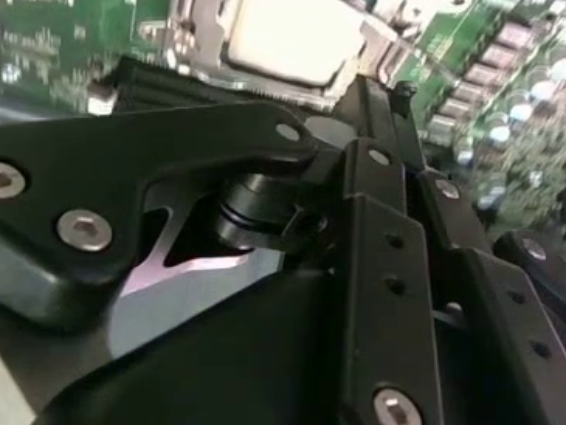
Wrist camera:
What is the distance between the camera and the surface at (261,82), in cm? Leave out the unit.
22.9
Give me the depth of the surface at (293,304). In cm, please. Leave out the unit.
8.2
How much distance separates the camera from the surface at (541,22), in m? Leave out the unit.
0.195
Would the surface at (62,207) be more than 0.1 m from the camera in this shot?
no
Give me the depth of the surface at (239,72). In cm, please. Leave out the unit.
22.5
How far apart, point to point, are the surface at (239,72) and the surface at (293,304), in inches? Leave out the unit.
6.2
